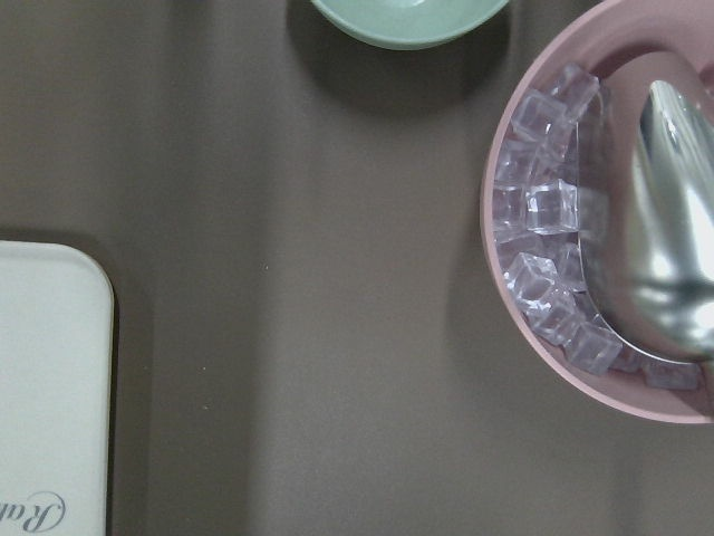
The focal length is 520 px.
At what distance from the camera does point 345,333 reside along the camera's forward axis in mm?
325

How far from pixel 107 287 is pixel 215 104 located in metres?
0.131

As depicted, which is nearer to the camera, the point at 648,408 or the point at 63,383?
the point at 648,408

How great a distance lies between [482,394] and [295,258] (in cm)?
14.8

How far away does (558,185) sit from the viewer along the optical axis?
259mm

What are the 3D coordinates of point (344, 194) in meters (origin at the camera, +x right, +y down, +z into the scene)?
(-0.009, -0.044, 0.319)

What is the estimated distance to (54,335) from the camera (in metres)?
0.322

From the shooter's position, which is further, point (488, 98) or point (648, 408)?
point (488, 98)

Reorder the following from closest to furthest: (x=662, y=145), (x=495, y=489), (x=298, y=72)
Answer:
1. (x=662, y=145)
2. (x=298, y=72)
3. (x=495, y=489)

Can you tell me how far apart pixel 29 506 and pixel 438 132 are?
1.152 ft

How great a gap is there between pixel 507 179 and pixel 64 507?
1.101 feet

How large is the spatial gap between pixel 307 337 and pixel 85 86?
20.4 cm

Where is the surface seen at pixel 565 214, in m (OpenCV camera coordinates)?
(0.103, -0.025, 0.256)

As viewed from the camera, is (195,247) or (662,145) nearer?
(662,145)

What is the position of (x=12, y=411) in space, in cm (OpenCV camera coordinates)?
(-21.9, 9.2, 32.5)

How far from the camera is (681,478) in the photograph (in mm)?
337

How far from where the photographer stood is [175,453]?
329 millimetres

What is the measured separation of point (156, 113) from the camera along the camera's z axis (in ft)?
1.030

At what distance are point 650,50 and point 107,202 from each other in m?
0.310

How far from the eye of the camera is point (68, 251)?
31.6 cm

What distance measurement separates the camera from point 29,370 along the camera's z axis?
32.3 cm

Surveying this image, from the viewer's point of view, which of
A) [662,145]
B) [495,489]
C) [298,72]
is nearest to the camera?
[662,145]

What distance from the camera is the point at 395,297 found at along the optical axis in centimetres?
32.4
